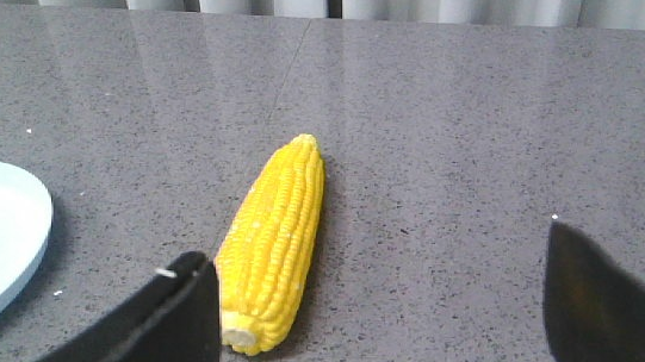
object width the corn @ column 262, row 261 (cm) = 4.9
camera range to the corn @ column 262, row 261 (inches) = 12.2
